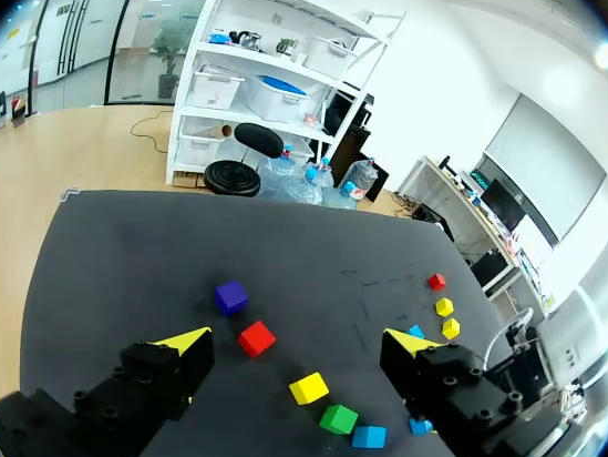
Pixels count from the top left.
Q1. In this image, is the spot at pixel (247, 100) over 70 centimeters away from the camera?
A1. Yes

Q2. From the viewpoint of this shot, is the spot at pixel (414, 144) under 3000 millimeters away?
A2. Yes

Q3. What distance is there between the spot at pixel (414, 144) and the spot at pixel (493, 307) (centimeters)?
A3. They're about 222.2 centimeters apart.

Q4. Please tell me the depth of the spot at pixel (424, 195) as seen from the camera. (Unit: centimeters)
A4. It's about 300.3 centimeters away.

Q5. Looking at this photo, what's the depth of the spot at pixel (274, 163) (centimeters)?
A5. The camera is 139.3 centimeters from the spot at pixel (274, 163).

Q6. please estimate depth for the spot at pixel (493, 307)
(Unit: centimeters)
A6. About 63.3 centimeters from the camera.

